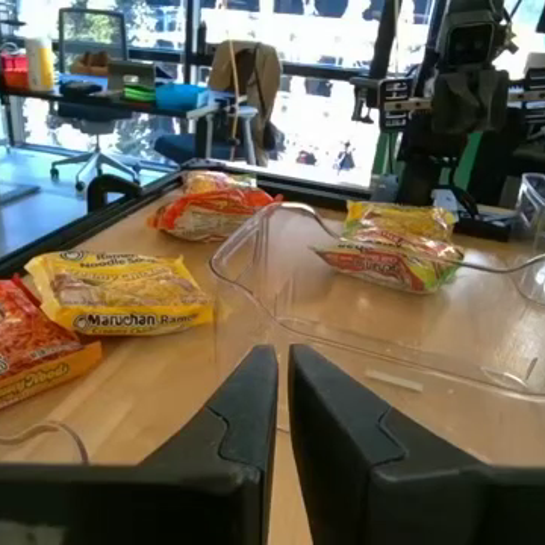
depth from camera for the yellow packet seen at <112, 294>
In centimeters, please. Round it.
40 cm
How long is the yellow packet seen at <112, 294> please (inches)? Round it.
5 in
